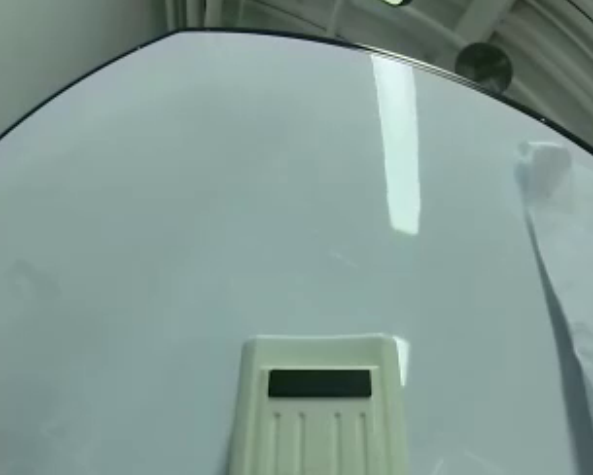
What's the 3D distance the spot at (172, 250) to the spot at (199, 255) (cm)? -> A string stretched from the spot at (172, 250) to the spot at (199, 255) would measure 1.9 cm.
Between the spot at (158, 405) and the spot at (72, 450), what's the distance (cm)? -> A straight line from the spot at (158, 405) to the spot at (72, 450) would be 5.2 cm long.
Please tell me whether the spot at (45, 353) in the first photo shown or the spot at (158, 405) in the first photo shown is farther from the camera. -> In terms of distance to the camera, between the spot at (45, 353) in the first photo shown and the spot at (158, 405) in the first photo shown the larger belongs to the spot at (45, 353) in the first photo shown.
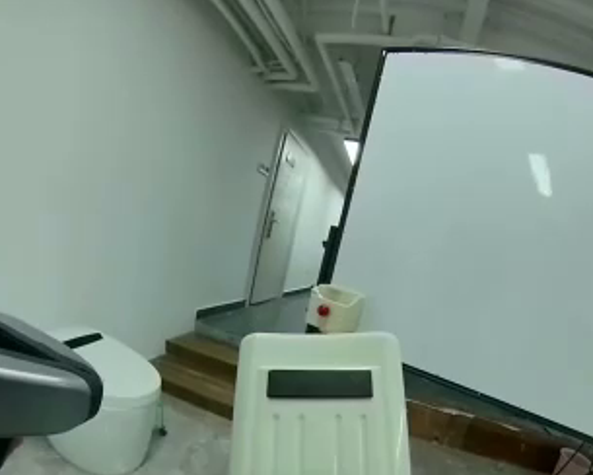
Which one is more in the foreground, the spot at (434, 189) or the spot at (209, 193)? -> Looking at the spot at (434, 189) and the spot at (209, 193), the camera sits closer to the spot at (434, 189).
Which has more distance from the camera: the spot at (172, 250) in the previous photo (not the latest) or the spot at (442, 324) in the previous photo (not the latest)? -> Of the spot at (442, 324) in the previous photo (not the latest) and the spot at (172, 250) in the previous photo (not the latest), the one with the larger depth is the spot at (172, 250) in the previous photo (not the latest).
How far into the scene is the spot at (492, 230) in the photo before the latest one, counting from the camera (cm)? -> The estimated depth of the spot at (492, 230) in the photo before the latest one from the camera is 17.0 cm.
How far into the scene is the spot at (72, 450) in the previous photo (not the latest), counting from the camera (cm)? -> The spot at (72, 450) in the previous photo (not the latest) lies at roughly 9.6 cm from the camera.
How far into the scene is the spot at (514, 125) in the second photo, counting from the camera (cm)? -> From where the picture was taken, the spot at (514, 125) in the second photo is about 65.7 cm away.
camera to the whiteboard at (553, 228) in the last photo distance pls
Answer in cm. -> The whiteboard at (553, 228) in the last photo sits 56.8 cm from the camera.
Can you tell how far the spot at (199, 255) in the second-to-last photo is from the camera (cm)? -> The spot at (199, 255) in the second-to-last photo has a depth from the camera of 16.4 cm.
